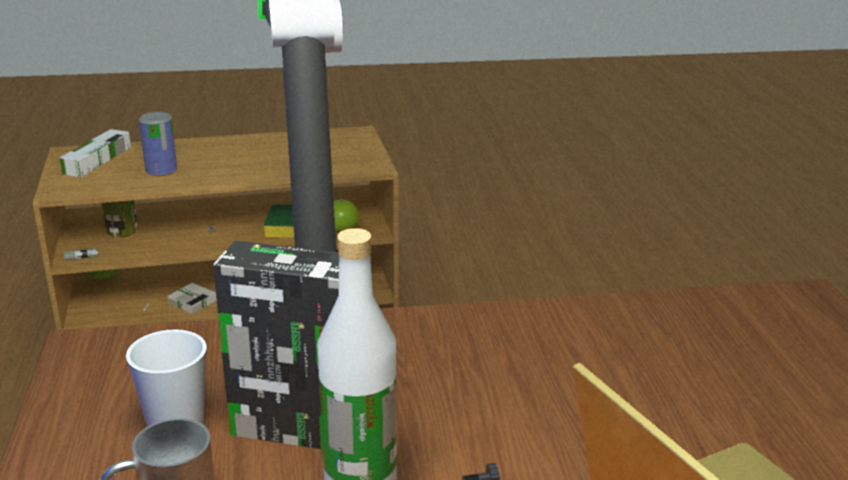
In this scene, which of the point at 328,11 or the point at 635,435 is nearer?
the point at 635,435

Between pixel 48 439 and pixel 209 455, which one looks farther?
pixel 48 439

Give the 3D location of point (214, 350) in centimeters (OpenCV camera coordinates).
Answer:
(-27.2, 14.3, 126.4)

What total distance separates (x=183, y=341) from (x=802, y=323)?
827 millimetres

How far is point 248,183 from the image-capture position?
201.9 centimetres

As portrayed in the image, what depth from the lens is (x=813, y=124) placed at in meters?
4.642

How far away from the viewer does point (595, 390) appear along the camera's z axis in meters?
0.879

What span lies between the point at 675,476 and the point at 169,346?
1.906 feet

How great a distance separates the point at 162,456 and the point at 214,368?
0.222 metres

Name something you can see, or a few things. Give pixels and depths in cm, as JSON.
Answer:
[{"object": "cup", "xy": [169, 385], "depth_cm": 103.4}]

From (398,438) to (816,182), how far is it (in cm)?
337.5

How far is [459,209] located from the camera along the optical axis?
3.746 metres

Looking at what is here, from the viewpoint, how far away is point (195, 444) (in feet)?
3.320

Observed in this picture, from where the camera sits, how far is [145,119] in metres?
2.002

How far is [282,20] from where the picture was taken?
105.0 centimetres

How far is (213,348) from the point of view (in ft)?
4.160

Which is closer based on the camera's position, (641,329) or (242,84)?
(641,329)

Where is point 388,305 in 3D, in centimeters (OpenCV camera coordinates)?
(-8.3, 15.4, 228.9)
